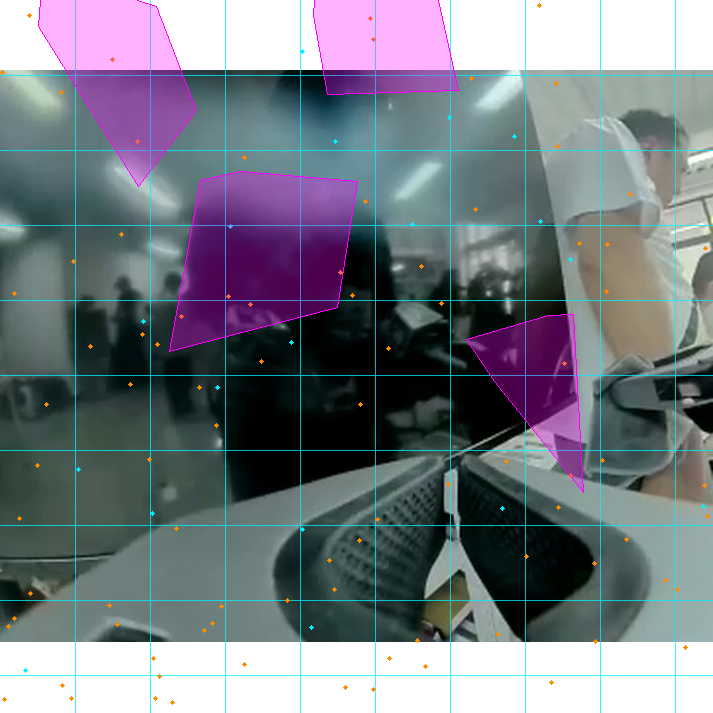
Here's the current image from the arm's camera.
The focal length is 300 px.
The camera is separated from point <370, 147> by 206 mm.
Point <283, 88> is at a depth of 179 mm.
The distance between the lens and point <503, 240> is 259 mm.
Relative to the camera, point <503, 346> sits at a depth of 263 mm.
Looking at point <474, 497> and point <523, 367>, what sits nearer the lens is point <474, 497>.
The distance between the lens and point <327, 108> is 191 mm.
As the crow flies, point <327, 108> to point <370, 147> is 47 mm.
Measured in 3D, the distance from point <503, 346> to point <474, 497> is 206 mm.
